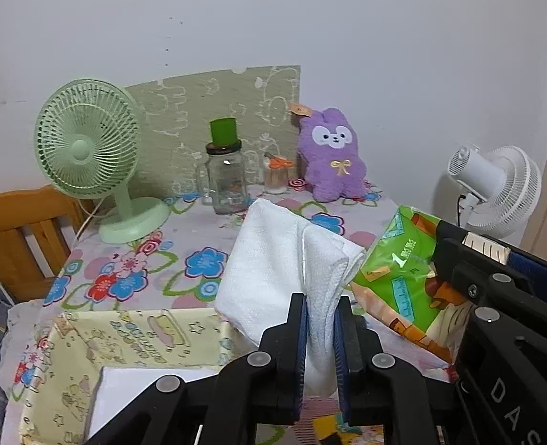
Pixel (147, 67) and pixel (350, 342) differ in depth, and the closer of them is pixel (350, 342).
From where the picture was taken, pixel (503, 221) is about 0.588 meters away.
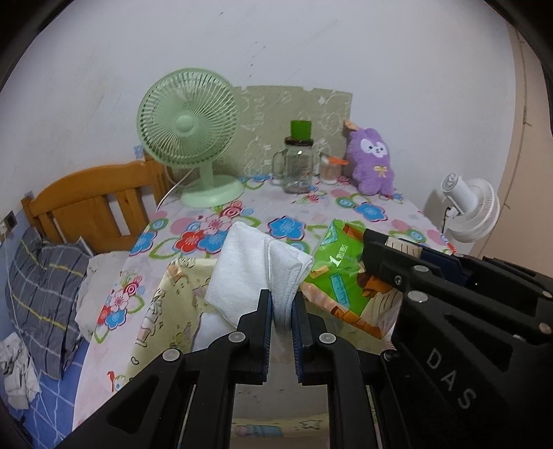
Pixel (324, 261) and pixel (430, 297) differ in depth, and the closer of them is pixel (430, 297).
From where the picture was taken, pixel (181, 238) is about 0.396 meters away.
